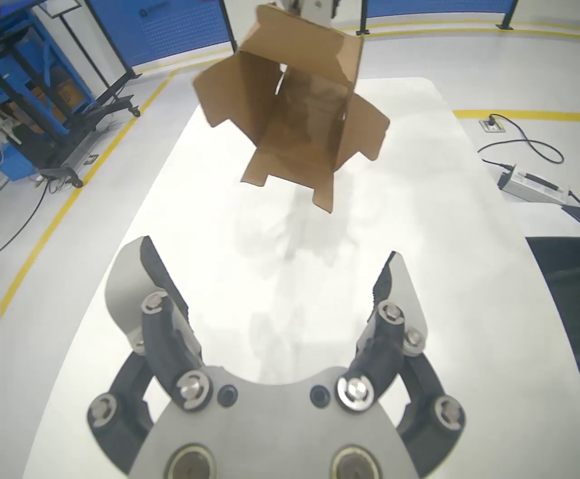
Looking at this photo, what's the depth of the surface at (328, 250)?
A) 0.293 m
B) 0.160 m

A)

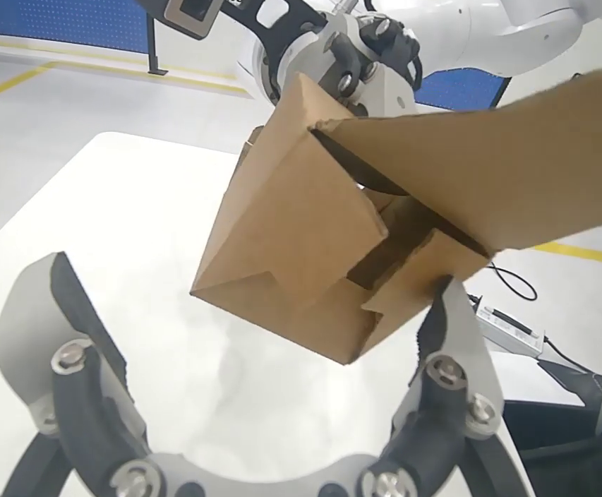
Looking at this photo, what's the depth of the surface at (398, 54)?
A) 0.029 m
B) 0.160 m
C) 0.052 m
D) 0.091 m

B)

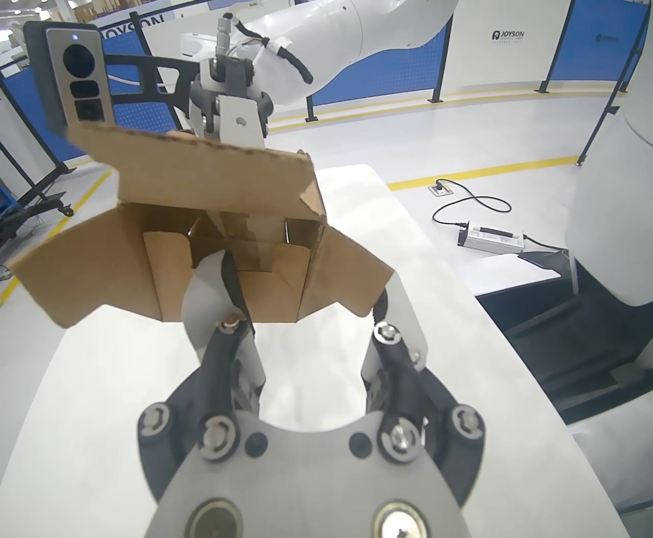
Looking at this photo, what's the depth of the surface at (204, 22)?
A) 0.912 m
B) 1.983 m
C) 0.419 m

B)

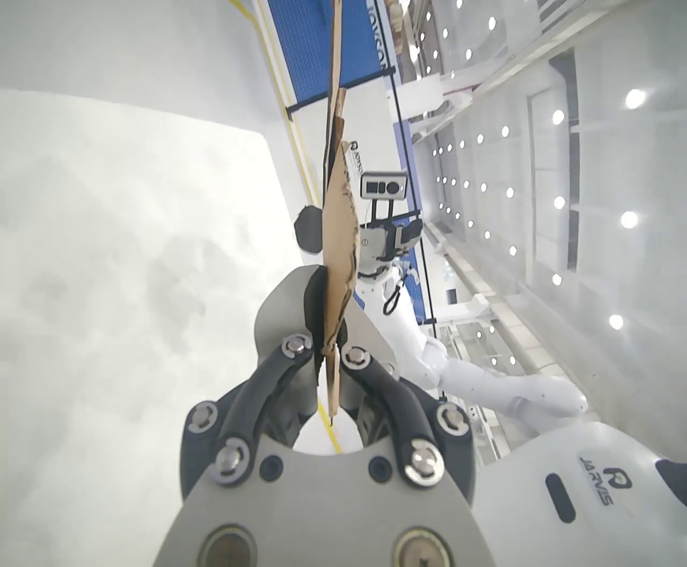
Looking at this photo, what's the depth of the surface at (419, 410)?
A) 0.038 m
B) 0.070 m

B)

